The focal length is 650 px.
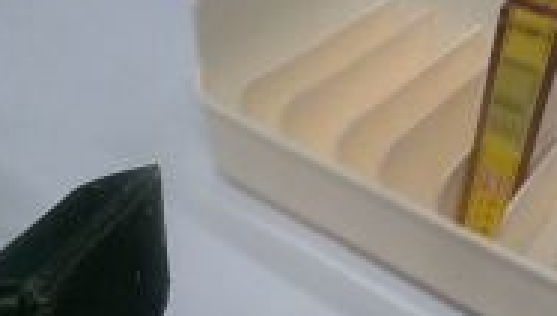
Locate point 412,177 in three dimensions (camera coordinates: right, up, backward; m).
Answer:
(0.056, -0.008, -0.263)

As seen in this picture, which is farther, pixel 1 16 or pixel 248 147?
pixel 1 16

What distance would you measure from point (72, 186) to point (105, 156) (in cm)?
2.6

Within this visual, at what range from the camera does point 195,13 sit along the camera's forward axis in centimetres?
30.2

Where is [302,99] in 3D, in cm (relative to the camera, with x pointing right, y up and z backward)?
(1.1, 2.5, -28.2)

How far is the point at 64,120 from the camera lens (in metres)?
0.380

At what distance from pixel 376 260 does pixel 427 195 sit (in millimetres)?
41

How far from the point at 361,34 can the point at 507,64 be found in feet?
0.415

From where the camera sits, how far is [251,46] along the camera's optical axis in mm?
335

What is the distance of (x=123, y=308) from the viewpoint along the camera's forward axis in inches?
3.13

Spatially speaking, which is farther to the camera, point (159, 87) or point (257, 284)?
point (159, 87)

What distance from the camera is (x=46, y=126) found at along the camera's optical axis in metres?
0.375

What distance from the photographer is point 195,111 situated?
0.384m

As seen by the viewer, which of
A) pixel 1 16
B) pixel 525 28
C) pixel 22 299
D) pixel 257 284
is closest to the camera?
pixel 22 299

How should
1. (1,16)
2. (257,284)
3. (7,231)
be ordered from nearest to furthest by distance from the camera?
(257,284) < (7,231) < (1,16)

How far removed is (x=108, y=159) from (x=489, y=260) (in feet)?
0.683

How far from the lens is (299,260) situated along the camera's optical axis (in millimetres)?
289

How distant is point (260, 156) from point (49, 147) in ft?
0.435

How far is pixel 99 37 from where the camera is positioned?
1.496 ft

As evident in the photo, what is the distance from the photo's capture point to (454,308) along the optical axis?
26.5 cm

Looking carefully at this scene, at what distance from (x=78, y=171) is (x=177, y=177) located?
5.0 cm

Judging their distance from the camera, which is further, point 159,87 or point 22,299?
point 159,87

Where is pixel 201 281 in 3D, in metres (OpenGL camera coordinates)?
(-0.032, -0.053, -0.281)
